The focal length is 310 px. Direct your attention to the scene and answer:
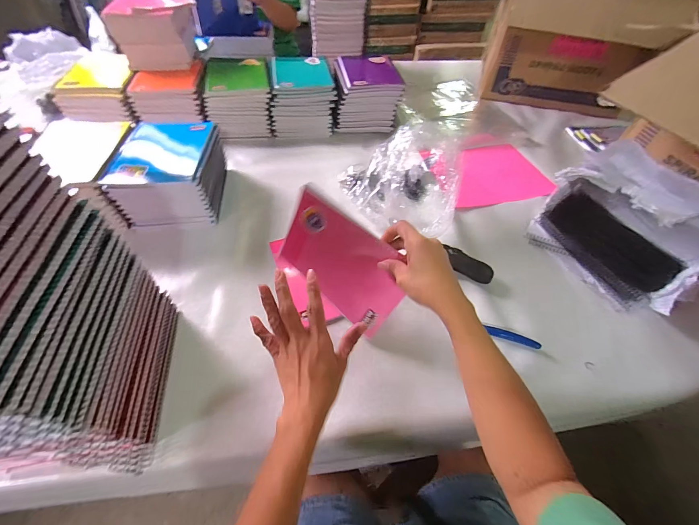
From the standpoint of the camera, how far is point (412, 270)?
1.161ft

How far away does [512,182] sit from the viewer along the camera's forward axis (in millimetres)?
723

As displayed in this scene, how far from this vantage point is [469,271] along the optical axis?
0.523m

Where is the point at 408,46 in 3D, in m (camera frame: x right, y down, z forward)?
(0.311, -1.145, 1.630)

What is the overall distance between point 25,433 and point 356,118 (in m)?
0.815

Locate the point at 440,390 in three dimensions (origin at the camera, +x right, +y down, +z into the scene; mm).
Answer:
(128, 179, 431)

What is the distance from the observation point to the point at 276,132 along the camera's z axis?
0.807m

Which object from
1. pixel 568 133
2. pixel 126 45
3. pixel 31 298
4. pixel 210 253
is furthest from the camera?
pixel 568 133

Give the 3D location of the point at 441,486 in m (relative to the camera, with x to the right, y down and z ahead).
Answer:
(0.157, 0.381, 0.523)

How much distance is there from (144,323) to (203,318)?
102 mm

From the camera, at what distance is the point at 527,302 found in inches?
20.40

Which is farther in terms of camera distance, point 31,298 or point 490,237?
point 490,237

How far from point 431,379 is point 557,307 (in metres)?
0.246

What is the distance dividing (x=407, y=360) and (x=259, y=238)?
1.145ft

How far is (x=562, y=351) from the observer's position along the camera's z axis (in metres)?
0.475

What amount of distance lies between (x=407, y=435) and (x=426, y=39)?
1845 millimetres

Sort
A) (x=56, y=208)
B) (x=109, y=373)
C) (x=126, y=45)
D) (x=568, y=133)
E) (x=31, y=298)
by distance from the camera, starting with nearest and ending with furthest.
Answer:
(x=31, y=298)
(x=56, y=208)
(x=109, y=373)
(x=126, y=45)
(x=568, y=133)

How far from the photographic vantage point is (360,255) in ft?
1.401

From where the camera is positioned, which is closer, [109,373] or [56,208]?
[56,208]

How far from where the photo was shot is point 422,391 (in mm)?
432

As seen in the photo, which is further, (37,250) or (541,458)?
(541,458)

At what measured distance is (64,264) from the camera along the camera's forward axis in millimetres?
270

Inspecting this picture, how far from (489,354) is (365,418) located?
0.646 feet
